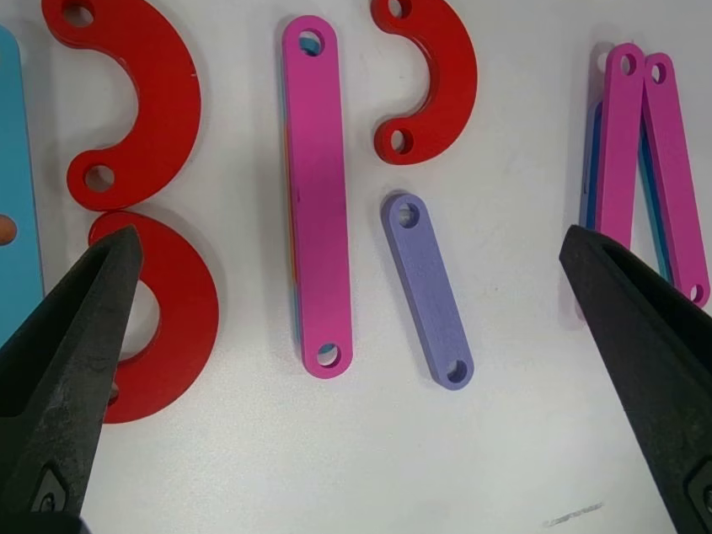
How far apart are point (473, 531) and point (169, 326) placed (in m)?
0.174

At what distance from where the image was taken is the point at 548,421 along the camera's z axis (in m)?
0.270

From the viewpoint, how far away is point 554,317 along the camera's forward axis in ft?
0.869

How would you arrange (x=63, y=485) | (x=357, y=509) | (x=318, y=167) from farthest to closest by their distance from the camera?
(x=357, y=509)
(x=318, y=167)
(x=63, y=485)

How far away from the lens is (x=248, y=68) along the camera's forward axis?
0.625 ft

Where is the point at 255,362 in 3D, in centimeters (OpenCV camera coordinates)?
(-3.8, 3.6, 20.4)

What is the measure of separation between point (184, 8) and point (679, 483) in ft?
0.612

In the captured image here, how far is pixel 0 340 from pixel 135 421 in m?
0.054

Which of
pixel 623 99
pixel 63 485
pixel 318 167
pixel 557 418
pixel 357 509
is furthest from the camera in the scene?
pixel 557 418

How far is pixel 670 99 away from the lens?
26.5 cm

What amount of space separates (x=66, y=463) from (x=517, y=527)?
24.7 centimetres

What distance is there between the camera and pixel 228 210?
19.3cm

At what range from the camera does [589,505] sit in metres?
0.288

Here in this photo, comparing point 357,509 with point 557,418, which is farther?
point 557,418

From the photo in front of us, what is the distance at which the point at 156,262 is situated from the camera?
177 mm

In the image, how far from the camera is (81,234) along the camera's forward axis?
0.567 ft

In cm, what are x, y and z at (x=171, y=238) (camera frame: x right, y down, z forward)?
(-6.2, -0.9, 17.8)

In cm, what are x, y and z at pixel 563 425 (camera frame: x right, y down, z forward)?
(10.1, 7.8, 27.5)

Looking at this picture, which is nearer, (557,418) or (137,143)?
(137,143)

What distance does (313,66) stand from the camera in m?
0.193

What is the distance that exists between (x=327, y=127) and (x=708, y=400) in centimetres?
15.0

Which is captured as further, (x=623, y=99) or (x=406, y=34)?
(x=623, y=99)

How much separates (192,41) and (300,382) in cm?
13.1
